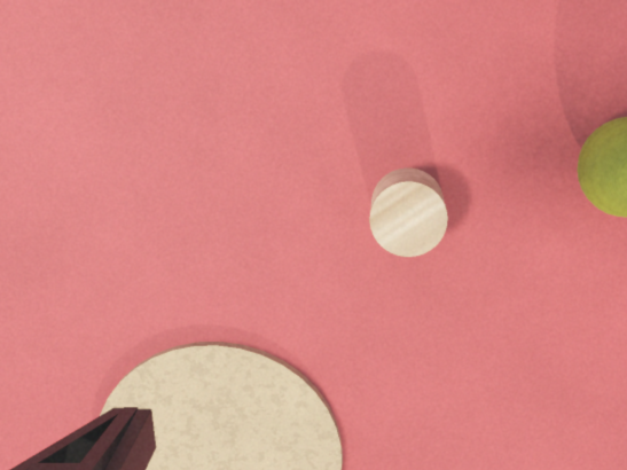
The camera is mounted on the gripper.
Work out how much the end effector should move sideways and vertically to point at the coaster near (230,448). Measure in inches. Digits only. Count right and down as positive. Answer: [-3.0, 4.3]
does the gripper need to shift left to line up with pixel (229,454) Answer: yes
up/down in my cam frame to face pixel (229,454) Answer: down
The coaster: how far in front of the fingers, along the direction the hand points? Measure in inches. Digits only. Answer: 6.2
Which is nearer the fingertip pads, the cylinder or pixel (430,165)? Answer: cylinder
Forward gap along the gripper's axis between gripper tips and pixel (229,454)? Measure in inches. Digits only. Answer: 6.2
